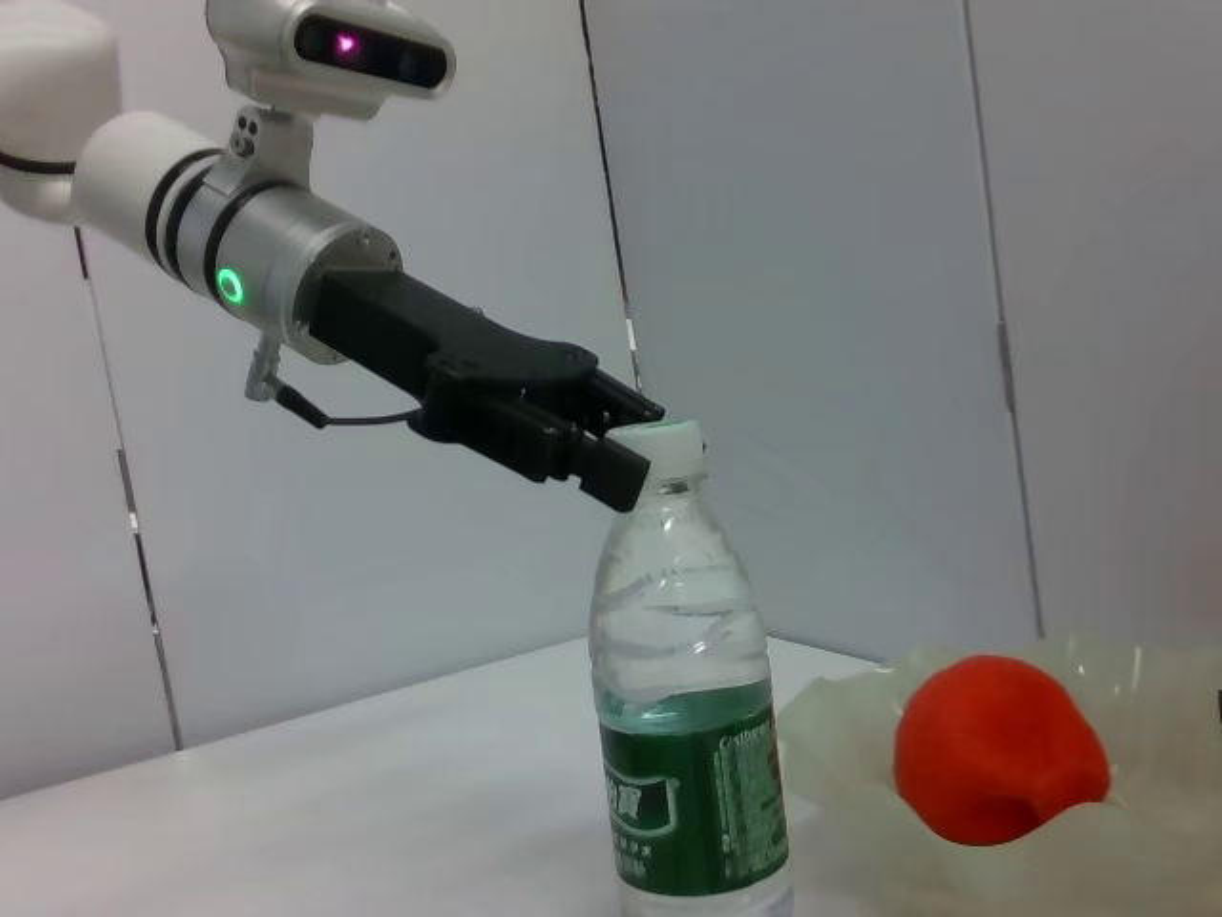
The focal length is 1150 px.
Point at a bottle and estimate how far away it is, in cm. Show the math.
Pixel: (676, 629)
Endpoints: (595, 682), (768, 665)
Span in the image = √((768 - 595)² + (682 - 665)²) = 174 px
True span ≈ 6.6 cm
Distance from the camera = focal length · true span / span in the image = 1150 · 6.6 / 174 = 43.6 cm
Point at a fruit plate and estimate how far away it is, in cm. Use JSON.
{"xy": [1138, 854], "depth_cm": 37.4}
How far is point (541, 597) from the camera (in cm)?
94.1
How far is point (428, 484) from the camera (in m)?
0.896
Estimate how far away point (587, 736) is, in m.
0.701
